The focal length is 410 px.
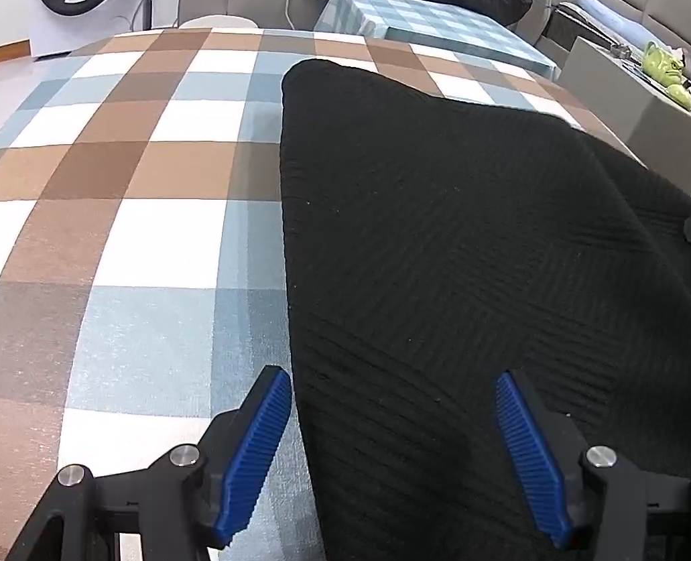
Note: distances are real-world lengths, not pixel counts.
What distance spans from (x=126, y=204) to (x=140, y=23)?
7.060 feet

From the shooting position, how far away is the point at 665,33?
2.456m

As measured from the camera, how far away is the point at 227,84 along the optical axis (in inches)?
15.78

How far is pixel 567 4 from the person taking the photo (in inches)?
88.41

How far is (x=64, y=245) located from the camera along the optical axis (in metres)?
0.229

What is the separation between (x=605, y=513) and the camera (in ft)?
0.166

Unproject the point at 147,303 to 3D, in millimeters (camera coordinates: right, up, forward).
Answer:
(-113, -13, 217)

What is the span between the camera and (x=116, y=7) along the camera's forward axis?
1576mm

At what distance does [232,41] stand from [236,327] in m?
0.464

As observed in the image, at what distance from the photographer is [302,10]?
1.586 meters

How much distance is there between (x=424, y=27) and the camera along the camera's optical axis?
119.1cm

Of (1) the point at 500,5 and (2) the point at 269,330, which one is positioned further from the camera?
(1) the point at 500,5

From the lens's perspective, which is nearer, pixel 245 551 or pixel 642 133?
pixel 245 551

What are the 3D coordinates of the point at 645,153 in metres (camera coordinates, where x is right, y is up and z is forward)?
(0.745, 0.319, 0.802)

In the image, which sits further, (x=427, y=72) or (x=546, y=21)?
(x=546, y=21)

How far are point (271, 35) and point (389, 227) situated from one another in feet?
1.596

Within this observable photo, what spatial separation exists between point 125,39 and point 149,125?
0.976ft

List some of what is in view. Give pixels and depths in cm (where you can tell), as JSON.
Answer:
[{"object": "checked tablecloth", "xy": [90, 222], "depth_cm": 24.5}, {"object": "black knit garment", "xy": [438, 248]}, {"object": "blue checked cloth", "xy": [425, 24], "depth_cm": 121.7}]
